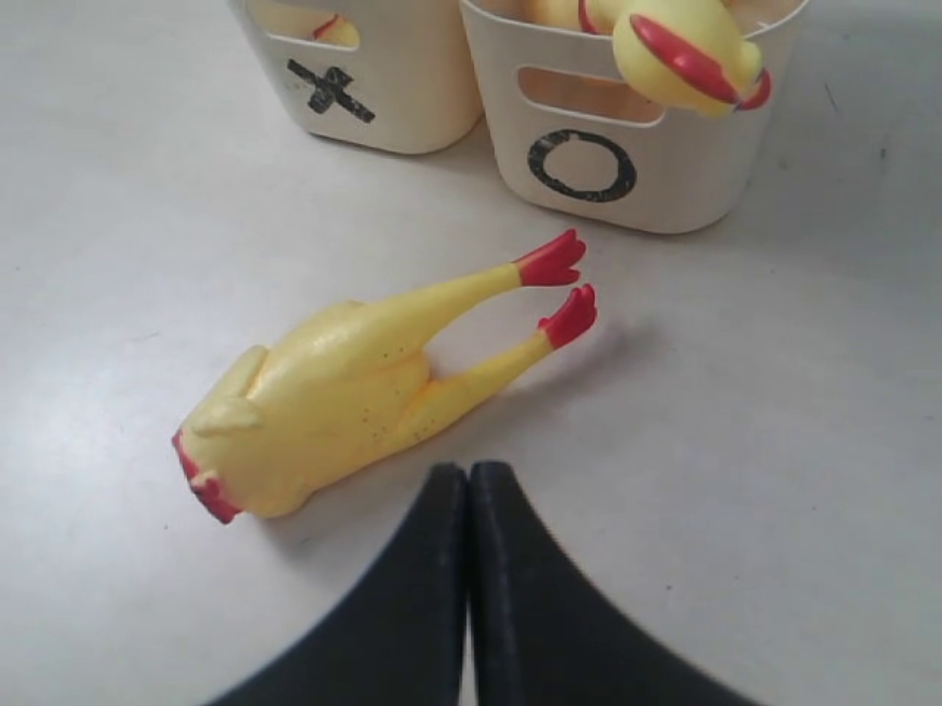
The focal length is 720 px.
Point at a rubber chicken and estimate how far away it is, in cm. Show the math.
Location: (309, 408)
Edge pixels: (353, 302), (426, 438)
Apparent size = sqrt((426 - 353)**2 + (438 - 302)**2) = 154 px
Real size ~ 8.1 cm
Distance from the camera = focal length * real size / apparent size = 720 * 8.1 / 154 = 37.9 cm
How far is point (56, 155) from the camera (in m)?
0.580
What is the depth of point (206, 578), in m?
0.369
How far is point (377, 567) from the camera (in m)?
0.085
